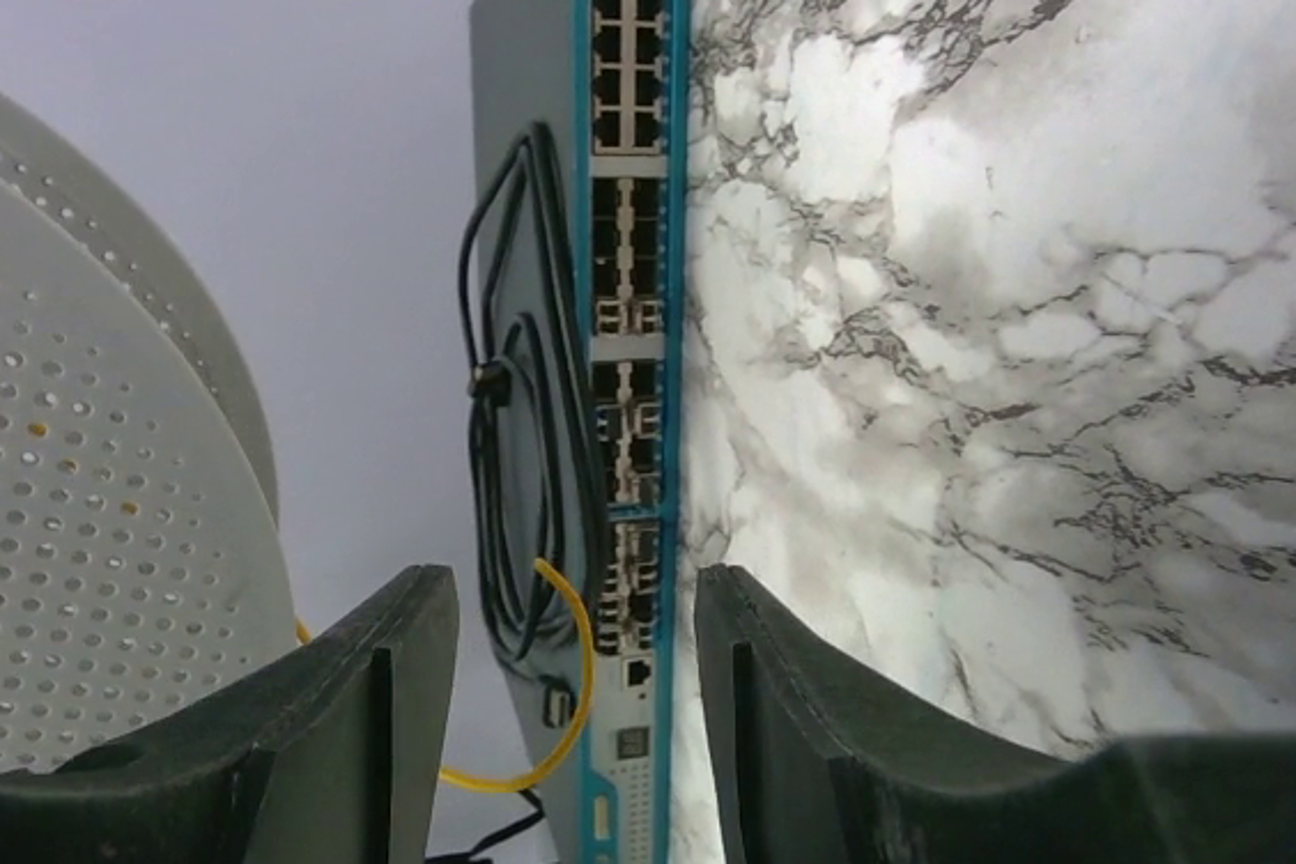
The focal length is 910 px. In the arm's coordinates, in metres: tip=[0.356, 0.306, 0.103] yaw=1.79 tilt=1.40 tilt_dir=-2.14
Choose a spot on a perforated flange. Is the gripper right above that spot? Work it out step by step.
Perforated flange: at (79, 571)
Where the gripper would land: (575, 586)
Offset right in the picture ≈ -0.001 m
Offset up in the picture ≈ 0.007 m
Picture right, in the arm's axes = (cos(yaw), sin(yaw)) = (cos(1.79), sin(1.79)) = (-0.217, 0.976)
Picture up, in the arm's axes = (-sin(yaw), cos(yaw)) = (-0.976, -0.217)
Move = offset right × picture right + offset up × picture up = -0.001 × (-0.217, 0.976) + 0.007 × (-0.976, -0.217) = (-0.007, -0.002) m
Goal = tip + move = (0.356, 0.306) + (-0.007, -0.002) = (0.349, 0.304) m
Distance to move = √((-0.007)² + (-0.002)²) = 0.007 m
Lined up (within 0.02 m)? 0.007 < 0.02, so yes
